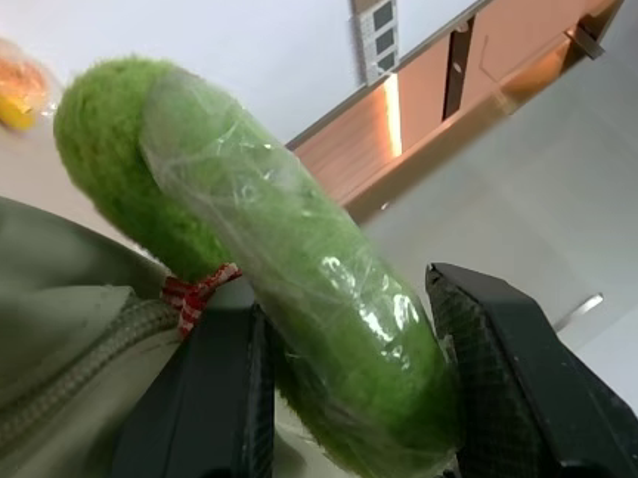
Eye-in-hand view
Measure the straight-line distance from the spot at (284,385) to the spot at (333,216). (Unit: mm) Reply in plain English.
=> About 26 mm.
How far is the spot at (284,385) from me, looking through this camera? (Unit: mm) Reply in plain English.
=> Roughly 83 mm.
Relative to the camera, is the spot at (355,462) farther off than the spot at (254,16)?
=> nope
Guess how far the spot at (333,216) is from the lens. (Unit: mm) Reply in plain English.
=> Looks like 76 mm.
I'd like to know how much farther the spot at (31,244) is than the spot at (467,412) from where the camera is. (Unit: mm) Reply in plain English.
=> My estimate is 20 mm.
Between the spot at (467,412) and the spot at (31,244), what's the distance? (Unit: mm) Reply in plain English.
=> It's about 77 mm.
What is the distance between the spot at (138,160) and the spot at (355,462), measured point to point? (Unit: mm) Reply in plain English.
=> About 53 mm.
